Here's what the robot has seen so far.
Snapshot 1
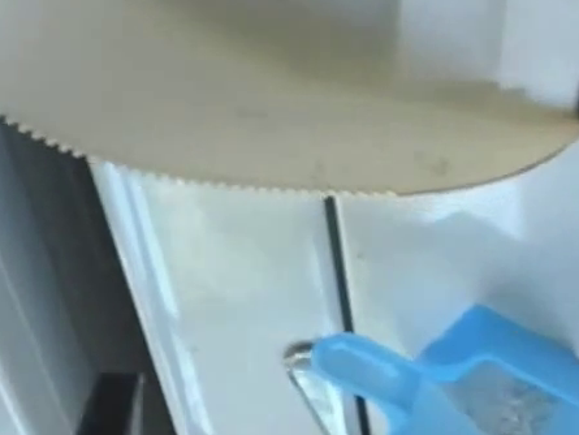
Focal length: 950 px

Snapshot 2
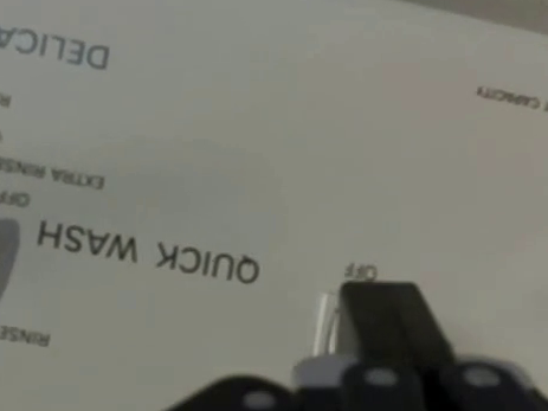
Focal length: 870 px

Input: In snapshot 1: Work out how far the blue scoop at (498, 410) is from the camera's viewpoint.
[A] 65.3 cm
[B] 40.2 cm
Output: [B] 40.2 cm
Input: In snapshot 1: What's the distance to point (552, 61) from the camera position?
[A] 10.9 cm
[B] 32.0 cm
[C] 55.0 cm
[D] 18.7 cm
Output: [B] 32.0 cm
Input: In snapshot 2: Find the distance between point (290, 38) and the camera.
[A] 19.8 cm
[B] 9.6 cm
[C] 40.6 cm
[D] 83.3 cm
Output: [A] 19.8 cm
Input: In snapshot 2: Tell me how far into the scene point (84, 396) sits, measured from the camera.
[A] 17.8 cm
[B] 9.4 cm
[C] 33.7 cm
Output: [A] 17.8 cm
